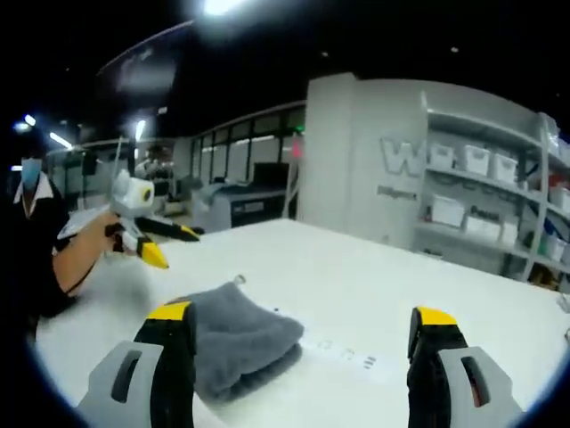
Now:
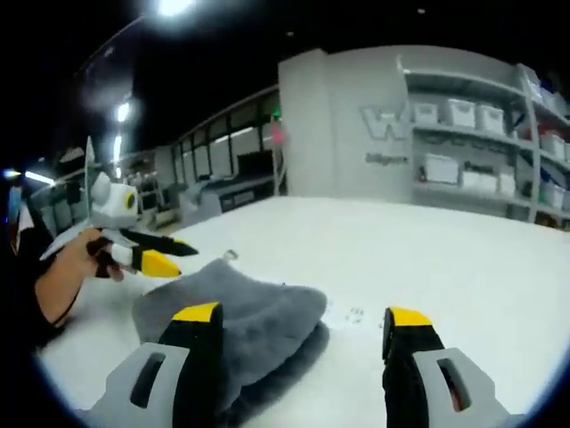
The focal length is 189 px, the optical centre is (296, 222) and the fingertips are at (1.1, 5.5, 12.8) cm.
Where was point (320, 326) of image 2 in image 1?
[295, 352]
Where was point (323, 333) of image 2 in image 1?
[297, 358]
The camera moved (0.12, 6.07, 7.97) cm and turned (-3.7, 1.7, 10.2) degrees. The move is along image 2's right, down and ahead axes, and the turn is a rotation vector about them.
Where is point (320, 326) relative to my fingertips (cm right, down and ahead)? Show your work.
In image 1: (295, 352)
Lens distortion: too large to triangulate
Estimated depth: about 18.8 cm
Right of the camera: about 2.7 cm
Down from the camera: about 11.6 cm
Offset = (right, down, depth) - fingertips = (2.7, 11.6, 18.8) - (1.1, 5.5, 12.8) = (1.6, 6.1, 6.0) cm
Between the fingers? no
